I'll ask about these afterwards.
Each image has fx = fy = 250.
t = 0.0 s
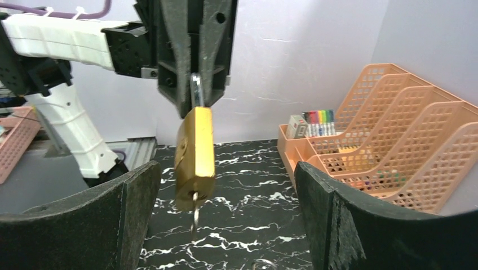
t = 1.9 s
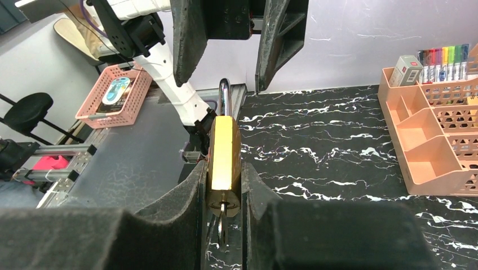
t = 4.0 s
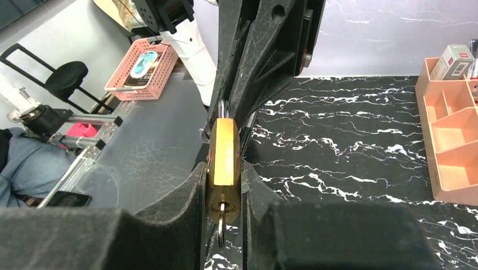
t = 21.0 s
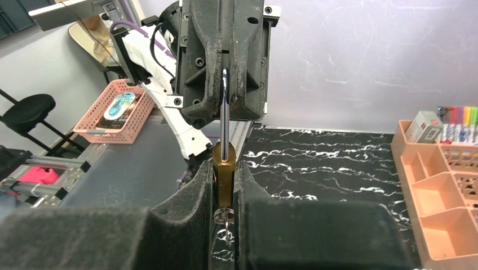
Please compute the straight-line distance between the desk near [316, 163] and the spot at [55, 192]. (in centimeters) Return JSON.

{"result_cm": 77}

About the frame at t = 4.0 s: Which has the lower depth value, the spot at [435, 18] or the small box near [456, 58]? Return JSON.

{"result": "small box near [456, 58]"}

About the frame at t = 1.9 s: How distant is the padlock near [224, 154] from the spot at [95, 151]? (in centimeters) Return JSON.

{"result_cm": 90}

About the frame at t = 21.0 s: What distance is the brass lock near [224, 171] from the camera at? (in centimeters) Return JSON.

{"result_cm": 13}

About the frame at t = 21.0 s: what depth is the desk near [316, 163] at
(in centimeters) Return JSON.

{"result_cm": 67}

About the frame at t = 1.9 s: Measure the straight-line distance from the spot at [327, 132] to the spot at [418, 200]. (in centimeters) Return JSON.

{"result_cm": 25}

